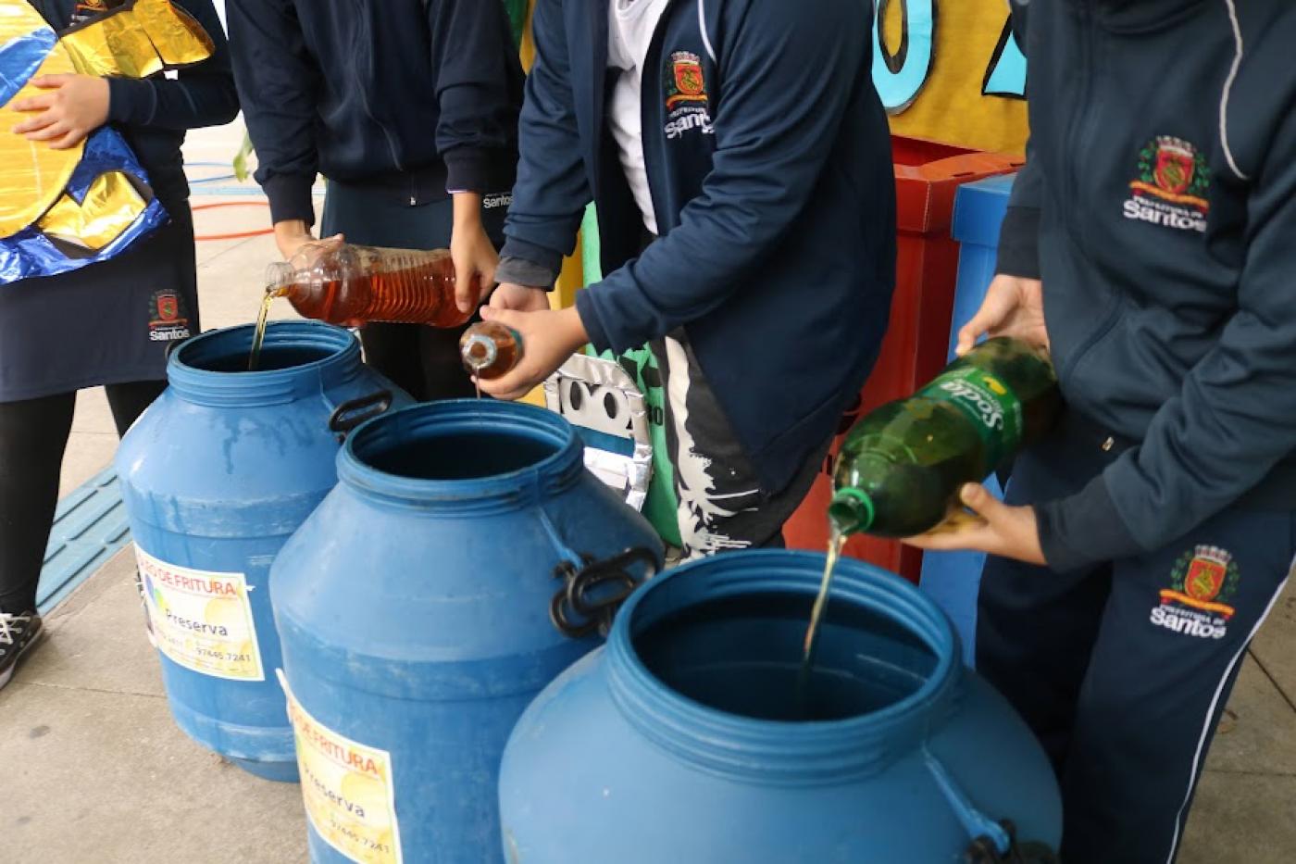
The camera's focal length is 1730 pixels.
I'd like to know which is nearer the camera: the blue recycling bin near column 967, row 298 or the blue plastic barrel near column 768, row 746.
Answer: the blue plastic barrel
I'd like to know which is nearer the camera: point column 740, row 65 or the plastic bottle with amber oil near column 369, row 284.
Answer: point column 740, row 65
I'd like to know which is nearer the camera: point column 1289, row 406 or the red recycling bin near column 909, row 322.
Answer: point column 1289, row 406
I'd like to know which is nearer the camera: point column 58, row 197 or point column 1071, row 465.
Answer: point column 1071, row 465
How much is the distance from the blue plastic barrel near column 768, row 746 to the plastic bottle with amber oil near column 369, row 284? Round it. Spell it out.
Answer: ninety-seven centimetres
